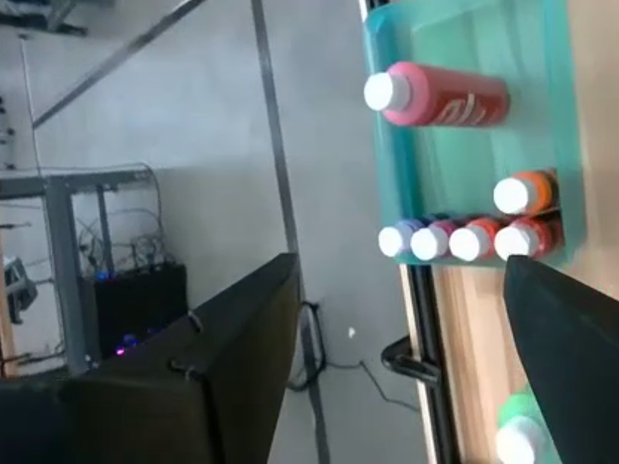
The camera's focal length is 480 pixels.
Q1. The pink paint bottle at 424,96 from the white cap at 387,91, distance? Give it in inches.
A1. 1.2

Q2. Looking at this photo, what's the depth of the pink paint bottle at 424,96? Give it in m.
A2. 0.361

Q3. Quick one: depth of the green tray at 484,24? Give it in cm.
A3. 46.9

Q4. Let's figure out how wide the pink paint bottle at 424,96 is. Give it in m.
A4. 0.044

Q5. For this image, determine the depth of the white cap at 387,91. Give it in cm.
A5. 35.1

